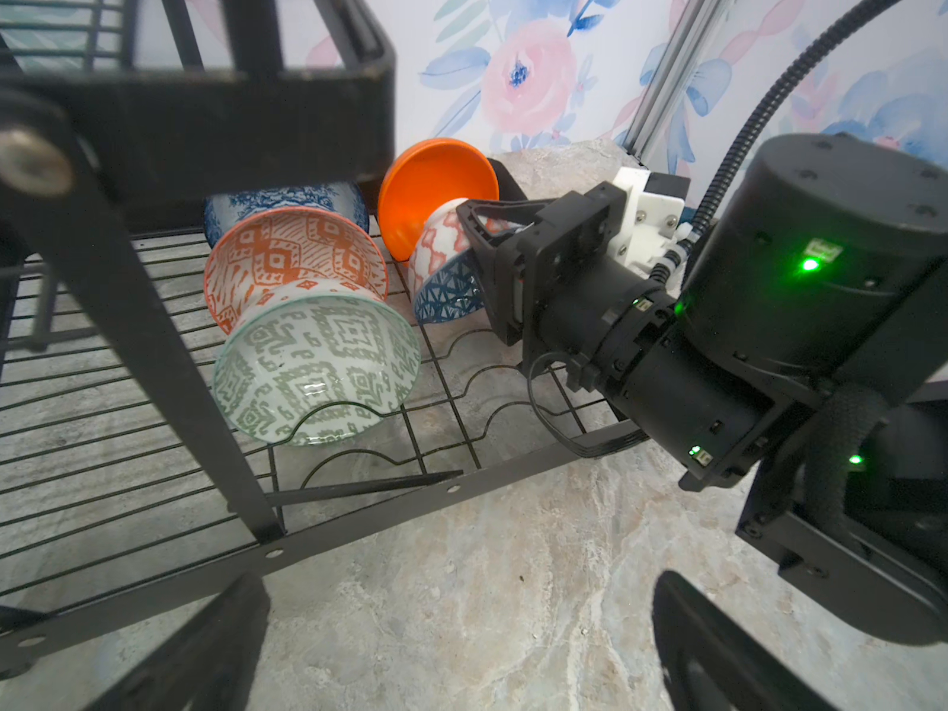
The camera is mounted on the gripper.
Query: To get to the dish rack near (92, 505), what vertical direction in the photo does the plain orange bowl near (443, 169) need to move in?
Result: down
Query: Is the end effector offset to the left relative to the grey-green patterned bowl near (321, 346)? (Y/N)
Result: N
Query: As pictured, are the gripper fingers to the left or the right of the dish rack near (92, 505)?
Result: right
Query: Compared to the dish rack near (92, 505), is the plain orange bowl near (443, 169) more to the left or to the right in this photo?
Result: right
